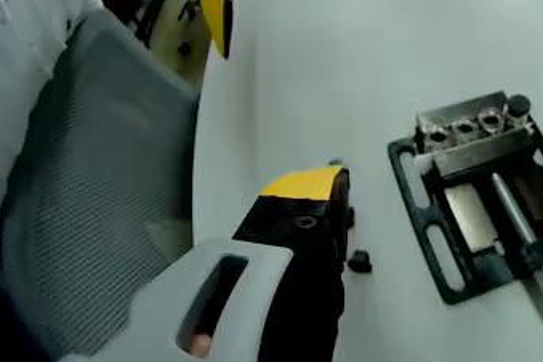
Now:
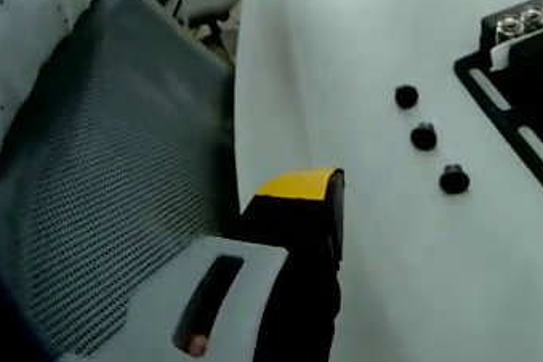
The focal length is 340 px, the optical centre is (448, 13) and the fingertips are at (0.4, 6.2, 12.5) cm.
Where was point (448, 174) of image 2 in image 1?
[355, 260]
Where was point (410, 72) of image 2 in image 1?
[347, 145]
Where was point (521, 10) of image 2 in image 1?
[457, 115]
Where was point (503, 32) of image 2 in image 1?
[429, 142]
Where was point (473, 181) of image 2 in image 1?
[376, 272]
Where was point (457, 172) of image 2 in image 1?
[363, 260]
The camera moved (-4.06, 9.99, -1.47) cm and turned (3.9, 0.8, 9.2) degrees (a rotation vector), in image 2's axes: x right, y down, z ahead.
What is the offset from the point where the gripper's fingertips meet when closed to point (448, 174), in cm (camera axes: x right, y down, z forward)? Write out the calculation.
In image 1: (355, 260)
Lens distortion: too large to triangulate
Estimated depth: about 19.0 cm
Right of the camera: about 0.0 cm
Down from the camera: about 9.8 cm
Offset = (right, down, depth) - fingertips = (0.0, 9.8, 19.0) - (0.4, 6.2, 12.5) = (-0.4, 3.6, 6.5) cm
Would closing now pinch that exact spot? no
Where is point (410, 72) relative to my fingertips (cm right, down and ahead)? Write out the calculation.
In image 1: (347, 145)
Lens distortion: too large to triangulate
Estimated depth: about 28.9 cm
Right of the camera = (x - centre x) * depth / focal length = (410 - 448) * 28.9 / 340 = -3.2 cm
Down from the camera = (y - centre y) * depth / focal length = (72 - 13) * 28.9 / 340 = 5.0 cm
Offset = (right, down, depth) - fingertips = (-3.2, 5.0, 28.9) - (0.4, 6.2, 12.5) = (-3.6, -1.2, 16.4) cm
Would closing now pinch that exact spot? no
